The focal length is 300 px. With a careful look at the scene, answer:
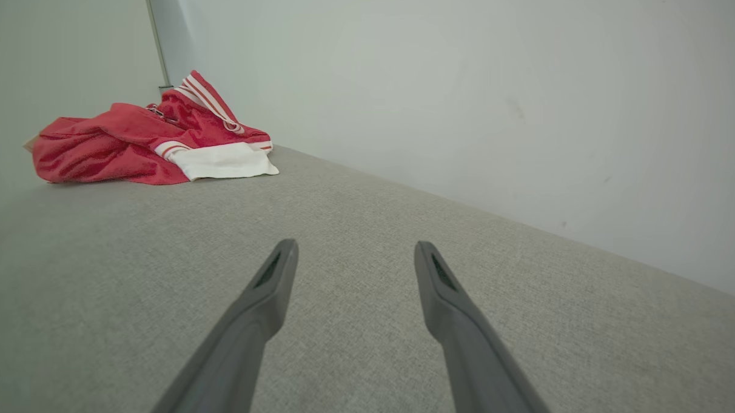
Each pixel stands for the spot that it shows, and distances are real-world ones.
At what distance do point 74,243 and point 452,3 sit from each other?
1.861ft

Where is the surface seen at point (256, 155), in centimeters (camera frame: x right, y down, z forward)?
(-14.0, -6.4, 37.0)

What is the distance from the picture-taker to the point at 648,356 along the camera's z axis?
174 mm

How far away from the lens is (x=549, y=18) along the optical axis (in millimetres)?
407

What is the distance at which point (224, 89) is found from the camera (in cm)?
89.7

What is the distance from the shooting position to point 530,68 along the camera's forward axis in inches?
17.52

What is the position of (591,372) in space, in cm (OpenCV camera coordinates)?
(12.3, 9.1, 16.2)

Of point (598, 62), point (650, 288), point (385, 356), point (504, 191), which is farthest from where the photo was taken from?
point (504, 191)

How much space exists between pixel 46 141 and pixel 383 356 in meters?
0.447

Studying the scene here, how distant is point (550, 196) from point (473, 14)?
318 millimetres

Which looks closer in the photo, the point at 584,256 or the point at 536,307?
the point at 536,307

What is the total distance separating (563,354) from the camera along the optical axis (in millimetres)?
171

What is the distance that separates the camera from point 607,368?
0.165 meters

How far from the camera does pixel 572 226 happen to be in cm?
50.4

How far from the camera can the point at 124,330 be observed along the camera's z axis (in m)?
0.168

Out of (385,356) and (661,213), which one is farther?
(661,213)

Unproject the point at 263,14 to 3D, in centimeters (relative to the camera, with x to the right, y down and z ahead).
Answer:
(-24.9, -45.8, 69.3)

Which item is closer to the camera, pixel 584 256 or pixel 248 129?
pixel 584 256

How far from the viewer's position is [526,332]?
18.3 centimetres

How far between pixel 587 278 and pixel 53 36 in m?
1.173

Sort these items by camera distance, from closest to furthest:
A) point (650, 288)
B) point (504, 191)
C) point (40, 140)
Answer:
point (650, 288), point (40, 140), point (504, 191)

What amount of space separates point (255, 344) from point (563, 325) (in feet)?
0.652

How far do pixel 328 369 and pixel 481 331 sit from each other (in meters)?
0.109
